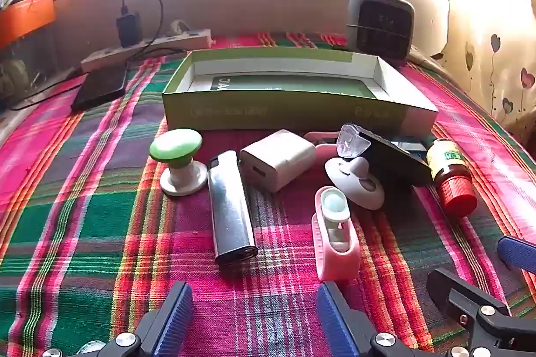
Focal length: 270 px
Operator: If motion from the pink clip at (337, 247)'s position to the silver lighter's position continued one more equal step, would it end up to the left or right of the silver lighter?
Robot: Left.
Operator: If the silver lighter and the pink clip were packed into a tray keeping their left-to-right order from the photo, which end would the silver lighter go in, left or right?
Robot: Left.
